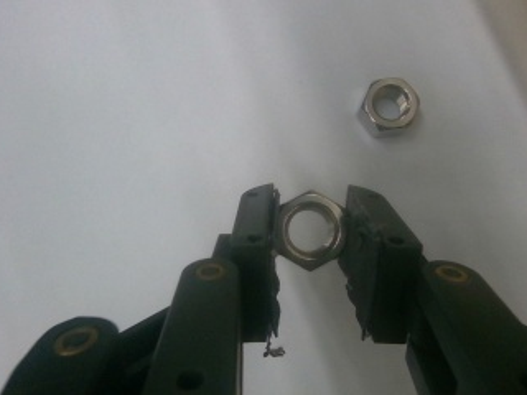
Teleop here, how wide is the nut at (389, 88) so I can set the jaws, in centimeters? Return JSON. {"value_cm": 2.0}
